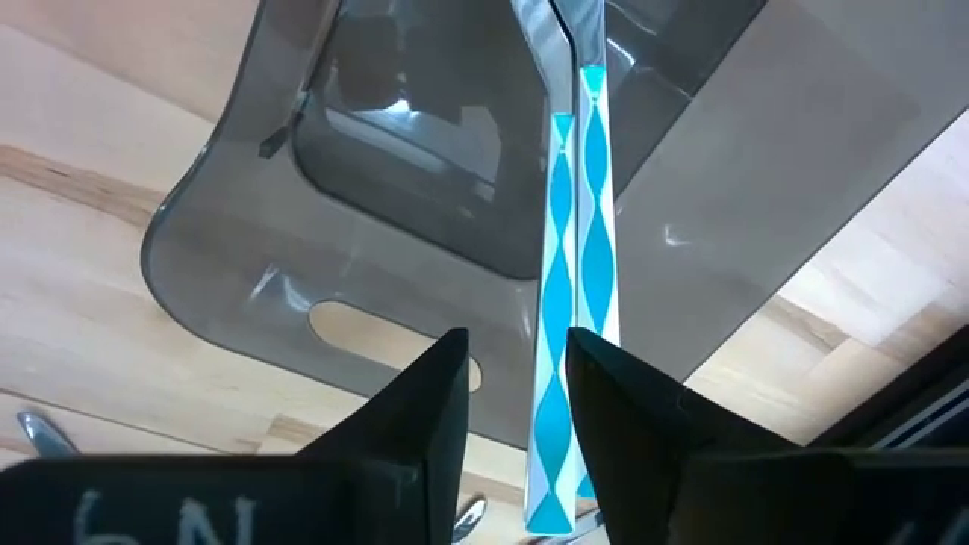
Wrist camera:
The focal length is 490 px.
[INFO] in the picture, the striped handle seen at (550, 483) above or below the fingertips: below
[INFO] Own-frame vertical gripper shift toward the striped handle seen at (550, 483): down
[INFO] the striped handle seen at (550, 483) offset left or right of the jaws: 0.9 cm right
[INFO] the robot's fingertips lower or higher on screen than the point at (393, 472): higher
